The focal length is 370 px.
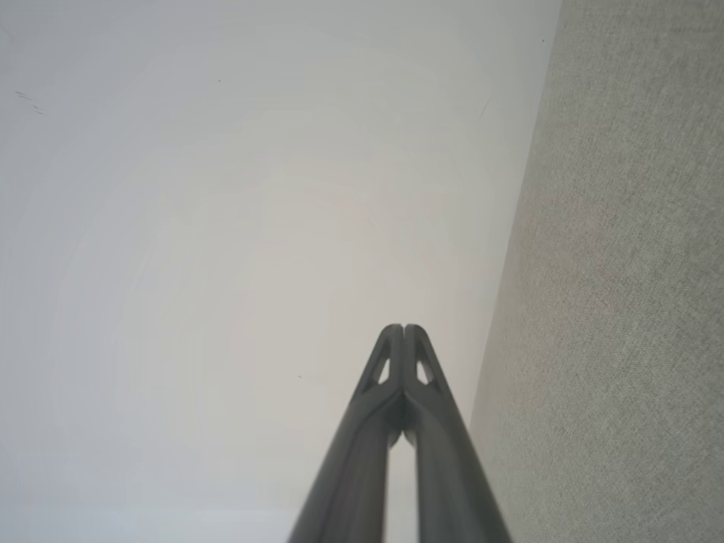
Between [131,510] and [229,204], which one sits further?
[131,510]

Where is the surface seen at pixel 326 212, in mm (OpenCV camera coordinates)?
(-50, -83, 536)

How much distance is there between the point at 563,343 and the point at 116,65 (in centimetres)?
53.4

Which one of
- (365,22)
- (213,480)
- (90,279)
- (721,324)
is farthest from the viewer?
(213,480)

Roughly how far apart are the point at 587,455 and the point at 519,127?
0.420 m

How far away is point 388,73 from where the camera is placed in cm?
46.6

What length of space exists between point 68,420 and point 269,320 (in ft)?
1.361

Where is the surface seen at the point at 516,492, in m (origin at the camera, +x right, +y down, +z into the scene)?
(0.150, 0.216, 0.348)

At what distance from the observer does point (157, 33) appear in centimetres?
42.8

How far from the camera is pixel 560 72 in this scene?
0.270 m

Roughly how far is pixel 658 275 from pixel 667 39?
0.353 ft

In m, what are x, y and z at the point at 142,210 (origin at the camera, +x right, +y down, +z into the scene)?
(-0.292, -0.082, 0.525)

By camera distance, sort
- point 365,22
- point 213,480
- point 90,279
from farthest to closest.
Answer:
point 213,480 > point 90,279 > point 365,22

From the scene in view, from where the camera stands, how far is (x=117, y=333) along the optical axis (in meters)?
0.615

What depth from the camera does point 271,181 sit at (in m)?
0.522

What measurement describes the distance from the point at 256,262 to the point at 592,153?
0.465 metres

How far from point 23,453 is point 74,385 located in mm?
210

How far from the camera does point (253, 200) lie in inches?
20.95

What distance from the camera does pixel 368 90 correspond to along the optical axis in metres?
0.474

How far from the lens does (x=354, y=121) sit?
0.489 meters

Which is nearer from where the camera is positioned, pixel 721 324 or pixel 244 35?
pixel 721 324

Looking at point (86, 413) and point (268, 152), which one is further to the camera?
point (86, 413)

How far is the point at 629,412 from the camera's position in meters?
0.178
